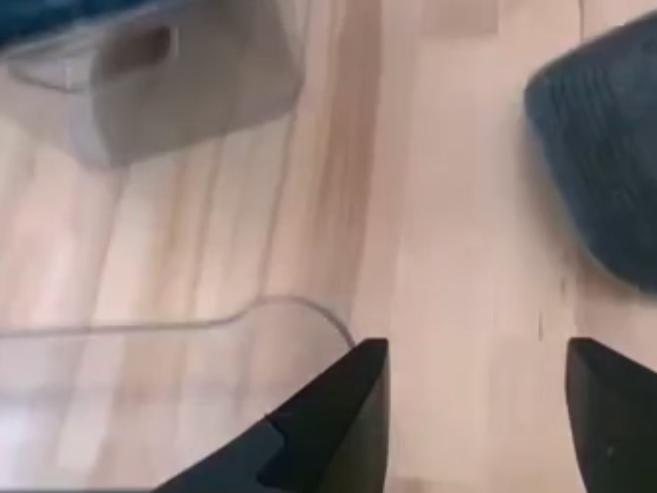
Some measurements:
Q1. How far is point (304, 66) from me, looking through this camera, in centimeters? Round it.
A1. 39 cm

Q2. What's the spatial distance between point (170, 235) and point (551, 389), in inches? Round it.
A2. 9 in

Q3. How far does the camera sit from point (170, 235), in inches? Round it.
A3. 15 in

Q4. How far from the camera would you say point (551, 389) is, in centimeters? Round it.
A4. 28 cm

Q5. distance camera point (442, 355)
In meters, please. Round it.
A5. 0.30 m

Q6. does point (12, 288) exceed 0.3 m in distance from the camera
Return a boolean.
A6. true

